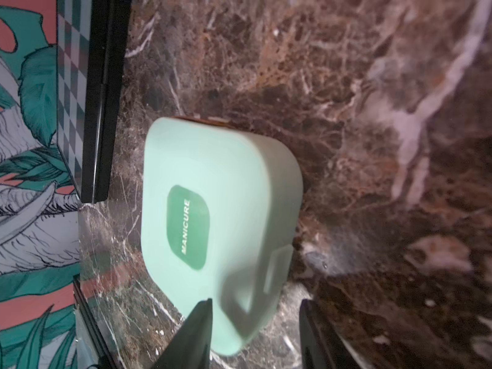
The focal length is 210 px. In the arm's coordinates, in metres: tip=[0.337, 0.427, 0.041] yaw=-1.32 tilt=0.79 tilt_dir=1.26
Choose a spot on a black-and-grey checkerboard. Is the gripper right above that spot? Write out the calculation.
Black-and-grey checkerboard: pixel (71, 96)
Spot straight below the gripper: (256, 308)
Gap right in the image ≈ -0.271 m
Gap up in the image ≈ 0.141 m
Image right, in the arm's axes = (cos(yaw), sin(yaw)) = (cos(-1.32), sin(-1.32)) = (0.248, -0.969)
Image up, in the arm's axes = (-sin(yaw), cos(yaw)) = (0.969, 0.248)
Move = gap right × image right + gap up × image up = -0.271 × (0.248, -0.969) + 0.141 × (0.969, 0.248) = (0.069, 0.298) m
New position = tip + move = (0.337, 0.427) + (0.069, 0.298) = (0.406, 0.725) m
Distance to move = √(0.069² + 0.298²) = 0.306 m
Lined up (within 0.02 m)? 0.306 ≥ 0.02, so no
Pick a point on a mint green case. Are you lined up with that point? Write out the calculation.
Mint green case: pixel (217, 224)
Spot straight below the gripper: (256, 308)
Gap right in the image ≈ -0.016 m
Gap up in the image ≈ 0.035 m
Image right, in the arm's axes = (cos(yaw), sin(yaw)) = (cos(-1.32), sin(-1.32)) = (0.248, -0.969)
Image up, in the arm's axes = (-sin(yaw), cos(yaw)) = (0.969, 0.248)
Move = gap right × image right + gap up × image up = -0.016 × (0.248, -0.969) + 0.035 × (0.969, 0.248) = (0.030, 0.024) m
New position = tip + move = (0.337, 0.427) + (0.030, 0.024) = (0.367, 0.451) m
Distance to move = √(0.030² + 0.024²) = 0.038 m
Lined up (within 0.02 m)? 0.038 ≥ 0.02, so no
